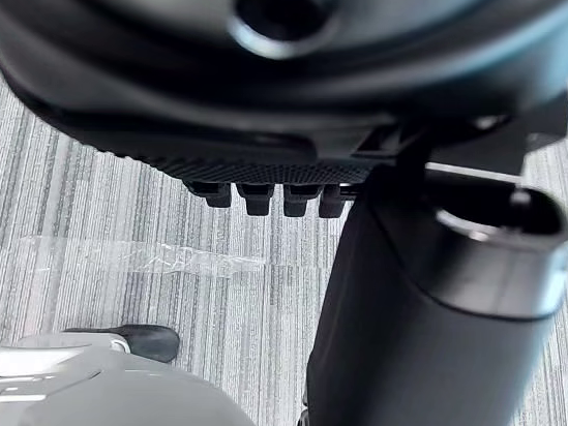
Input: Camera distance of point 290,123?
1: 5.6cm
2: 10.9cm
Output: 1
Input: Which is closer to where the photo was taken from, point 121,260 or point 277,58?
1: point 121,260
2: point 277,58
Output: 2
Input: Work out how far point 277,58 is from point 67,423.
1: 27.3cm
2: 15.3cm
Output: 2
Input: I need the depth offset of point 13,212 relative to point 67,423, please.
1: 24.4cm
2: 41.2cm
Output: 2
Input: What's the depth of point 124,305 in this frame?
1: 15.3cm
2: 8.1cm
3: 28.7cm
4: 54.1cm
Output: 4
Input: For this image, determine the depth of point 155,292.
1: 55.7cm
2: 36.9cm
3: 84.0cm
Output: 1
Input: How far is point 121,260 to point 124,305?
1: 17.6cm
2: 8.1cm
3: 12.0cm
4: 5.5cm
Output: 2
